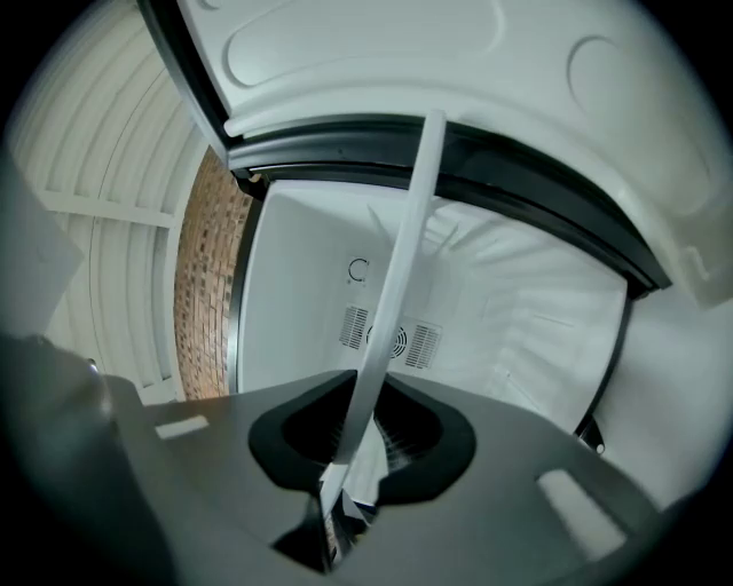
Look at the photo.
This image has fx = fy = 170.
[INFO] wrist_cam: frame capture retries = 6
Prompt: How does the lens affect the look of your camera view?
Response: The view is curved like a fisheye image, with dark corners around the edge.

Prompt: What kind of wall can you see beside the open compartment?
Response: There is a brick wall beside it.

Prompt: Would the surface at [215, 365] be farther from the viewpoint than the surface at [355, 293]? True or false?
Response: True

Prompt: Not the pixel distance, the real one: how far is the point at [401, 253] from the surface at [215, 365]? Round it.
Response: Around 114 cm

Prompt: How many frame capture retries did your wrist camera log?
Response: My wrist camera logged 6 frame capture retries.

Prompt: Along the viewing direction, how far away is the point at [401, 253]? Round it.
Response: Around 8 cm

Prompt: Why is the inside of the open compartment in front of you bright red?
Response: It's white, not red.

